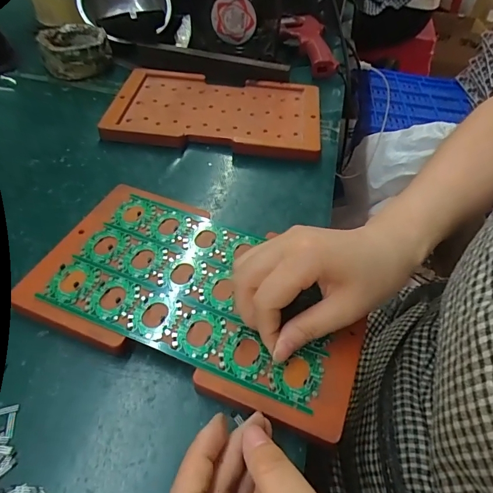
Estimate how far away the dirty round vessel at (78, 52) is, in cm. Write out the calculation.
Edges: (39, 52), (112, 52)
Physical size ≈ 9.7 cm
Size in pixels = 112 - 39 = 73 px
Focal length ≈ 380 px
Depth = focal length · physical size / size in pixels = 380 · 9.7 / 73 = 50.5 cm
